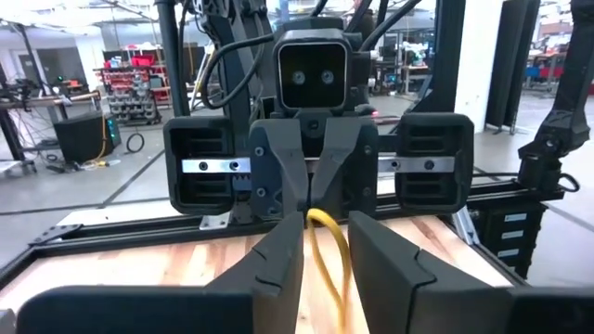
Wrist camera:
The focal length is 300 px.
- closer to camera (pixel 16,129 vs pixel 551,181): pixel 551,181
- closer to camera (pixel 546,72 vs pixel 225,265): pixel 225,265
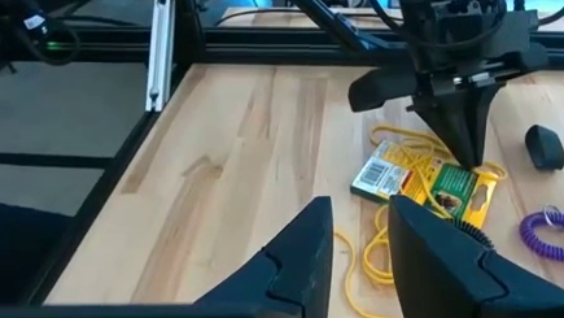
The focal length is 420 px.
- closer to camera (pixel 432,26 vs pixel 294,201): pixel 432,26
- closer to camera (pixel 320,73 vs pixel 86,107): pixel 320,73
